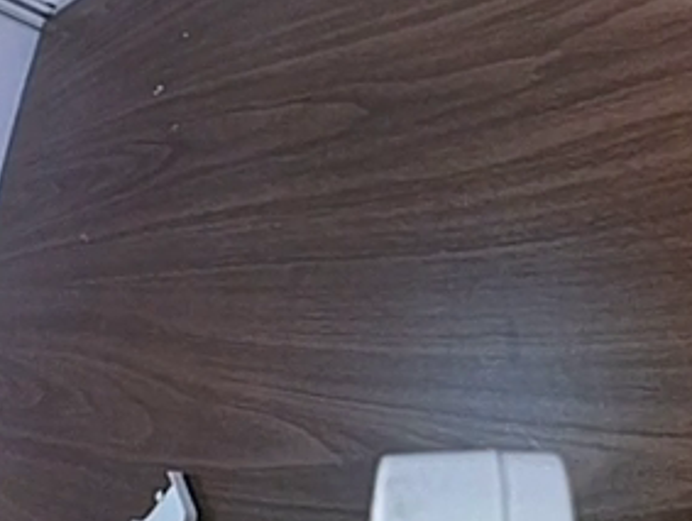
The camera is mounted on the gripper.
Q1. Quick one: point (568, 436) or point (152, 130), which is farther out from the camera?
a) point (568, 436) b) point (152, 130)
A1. b) point (152, 130)

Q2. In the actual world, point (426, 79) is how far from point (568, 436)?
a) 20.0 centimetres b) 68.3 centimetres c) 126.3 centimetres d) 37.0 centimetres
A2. a) 20.0 centimetres

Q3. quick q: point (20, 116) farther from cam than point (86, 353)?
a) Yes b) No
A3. a) Yes

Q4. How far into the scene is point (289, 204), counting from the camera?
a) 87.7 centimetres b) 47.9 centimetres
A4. b) 47.9 centimetres

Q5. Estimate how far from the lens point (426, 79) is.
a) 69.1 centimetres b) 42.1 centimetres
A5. b) 42.1 centimetres

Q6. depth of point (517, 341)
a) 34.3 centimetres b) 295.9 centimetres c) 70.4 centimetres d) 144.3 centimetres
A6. a) 34.3 centimetres

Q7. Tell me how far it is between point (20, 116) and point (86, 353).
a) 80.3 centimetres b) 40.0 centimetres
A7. b) 40.0 centimetres

